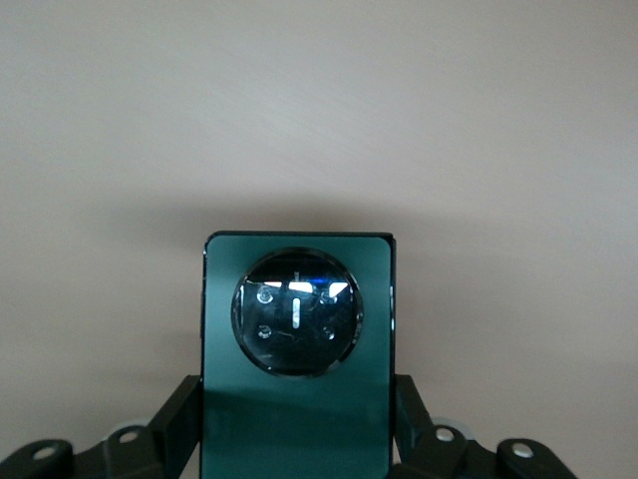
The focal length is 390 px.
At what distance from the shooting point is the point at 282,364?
5.24 inches

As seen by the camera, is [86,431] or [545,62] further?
[86,431]

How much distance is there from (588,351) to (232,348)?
0.223 meters

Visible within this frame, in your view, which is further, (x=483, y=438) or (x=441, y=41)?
(x=483, y=438)

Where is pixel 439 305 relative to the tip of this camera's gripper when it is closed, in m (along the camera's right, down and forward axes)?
(0.080, -0.026, 0.064)

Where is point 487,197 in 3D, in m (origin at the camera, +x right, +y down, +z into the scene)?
(0.094, -0.026, 0.217)

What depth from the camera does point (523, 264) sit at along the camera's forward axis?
22.6 centimetres

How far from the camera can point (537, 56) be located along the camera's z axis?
204mm

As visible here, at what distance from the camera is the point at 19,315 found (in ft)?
0.722

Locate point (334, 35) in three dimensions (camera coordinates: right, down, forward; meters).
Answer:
(0.006, -0.108, 0.198)

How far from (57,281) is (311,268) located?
0.169 m

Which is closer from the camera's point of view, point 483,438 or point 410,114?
point 410,114

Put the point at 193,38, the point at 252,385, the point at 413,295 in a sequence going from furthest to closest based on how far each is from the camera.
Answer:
the point at 413,295 > the point at 193,38 > the point at 252,385

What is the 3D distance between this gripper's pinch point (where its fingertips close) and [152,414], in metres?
0.125

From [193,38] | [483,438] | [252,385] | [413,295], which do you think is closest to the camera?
[252,385]

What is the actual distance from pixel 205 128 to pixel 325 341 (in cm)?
13.5

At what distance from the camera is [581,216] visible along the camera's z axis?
22.1cm

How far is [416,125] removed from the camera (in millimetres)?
208

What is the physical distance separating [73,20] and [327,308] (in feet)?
0.637

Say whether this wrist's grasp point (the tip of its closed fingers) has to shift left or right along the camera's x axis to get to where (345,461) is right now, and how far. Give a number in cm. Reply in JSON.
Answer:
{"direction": "right", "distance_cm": 1.9}

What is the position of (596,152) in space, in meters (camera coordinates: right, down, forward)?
(0.154, -0.051, 0.214)

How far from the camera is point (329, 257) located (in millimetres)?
135

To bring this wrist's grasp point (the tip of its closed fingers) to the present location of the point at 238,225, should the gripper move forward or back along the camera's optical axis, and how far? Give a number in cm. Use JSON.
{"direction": "forward", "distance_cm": 5.1}

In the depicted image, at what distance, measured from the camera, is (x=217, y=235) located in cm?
14.0

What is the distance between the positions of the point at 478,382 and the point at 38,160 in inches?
11.17

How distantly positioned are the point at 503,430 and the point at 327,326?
0.608 feet

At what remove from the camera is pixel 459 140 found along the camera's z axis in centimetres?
21.1
